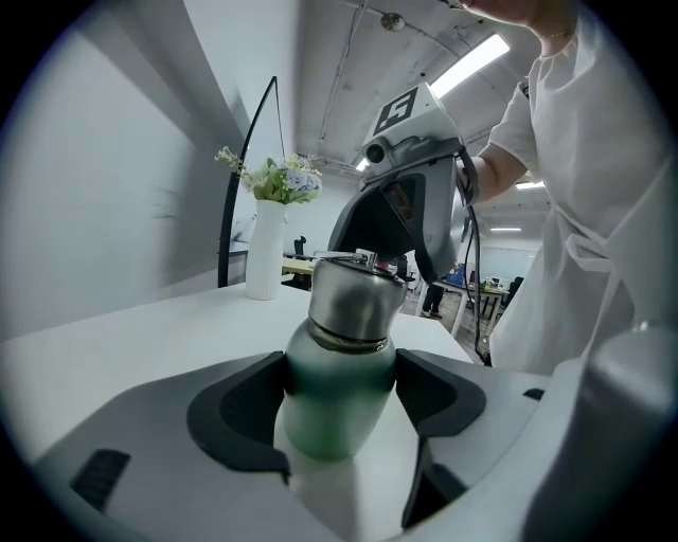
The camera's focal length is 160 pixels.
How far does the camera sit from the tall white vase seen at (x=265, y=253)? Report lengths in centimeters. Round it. 36 cm
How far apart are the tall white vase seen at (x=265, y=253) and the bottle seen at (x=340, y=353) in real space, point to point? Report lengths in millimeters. 337 mm
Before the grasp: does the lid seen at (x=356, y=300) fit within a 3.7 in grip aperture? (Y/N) Y
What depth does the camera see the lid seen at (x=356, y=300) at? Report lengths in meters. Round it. 0.08 m
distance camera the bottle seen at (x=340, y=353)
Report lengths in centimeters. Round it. 8 cm
